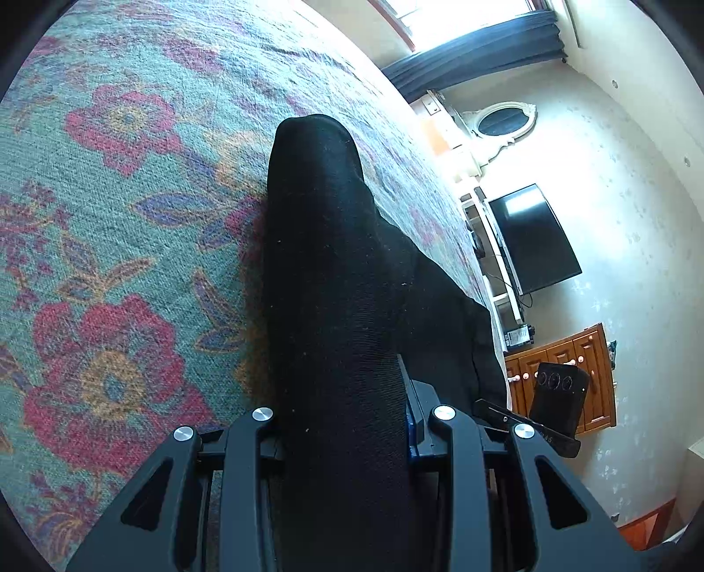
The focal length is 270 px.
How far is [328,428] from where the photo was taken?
7.4 cm

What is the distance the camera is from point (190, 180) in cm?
10.9

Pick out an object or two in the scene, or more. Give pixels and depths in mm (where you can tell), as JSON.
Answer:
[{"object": "oval mirror", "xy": [502, 123]}, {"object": "wooden cabinet", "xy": [598, 381]}, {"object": "black pants", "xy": [326, 273], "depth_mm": 94}, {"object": "dark TV", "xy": [533, 238], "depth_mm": 1615}]

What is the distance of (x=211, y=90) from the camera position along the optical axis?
0.434 feet

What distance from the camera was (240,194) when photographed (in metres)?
0.134

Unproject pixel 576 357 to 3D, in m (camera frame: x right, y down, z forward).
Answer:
(1.242, 0.346, 1.082)

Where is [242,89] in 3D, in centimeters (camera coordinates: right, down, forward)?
(-9.1, -17.0, 16.1)

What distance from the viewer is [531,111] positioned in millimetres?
1855

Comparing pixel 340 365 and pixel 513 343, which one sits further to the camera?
pixel 513 343

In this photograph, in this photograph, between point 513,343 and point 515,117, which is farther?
point 515,117

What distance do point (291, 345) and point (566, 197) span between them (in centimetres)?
249.2

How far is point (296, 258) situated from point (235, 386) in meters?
0.058

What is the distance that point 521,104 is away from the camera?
1934 millimetres

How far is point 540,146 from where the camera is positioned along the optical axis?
1.812 m

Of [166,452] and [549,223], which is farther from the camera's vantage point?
[549,223]

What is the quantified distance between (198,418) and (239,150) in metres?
0.150

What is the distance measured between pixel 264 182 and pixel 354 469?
15.9cm

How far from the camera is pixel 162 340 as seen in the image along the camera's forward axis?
8.1cm
